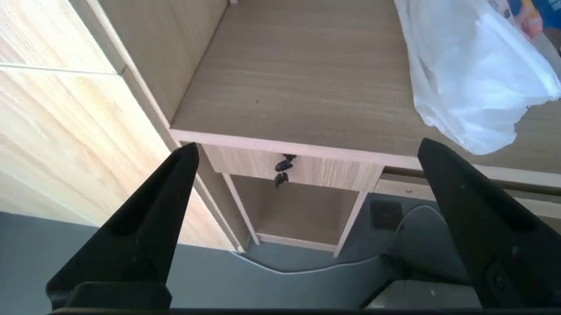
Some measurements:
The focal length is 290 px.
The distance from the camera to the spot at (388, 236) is 102 centimetres.
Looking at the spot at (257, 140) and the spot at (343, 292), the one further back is the spot at (343, 292).
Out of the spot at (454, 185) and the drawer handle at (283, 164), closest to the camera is the spot at (454, 185).
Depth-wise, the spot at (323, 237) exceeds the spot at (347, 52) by 43 centimetres.
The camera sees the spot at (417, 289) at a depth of 92 centimetres.
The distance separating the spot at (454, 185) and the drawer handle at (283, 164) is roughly 33 centimetres.
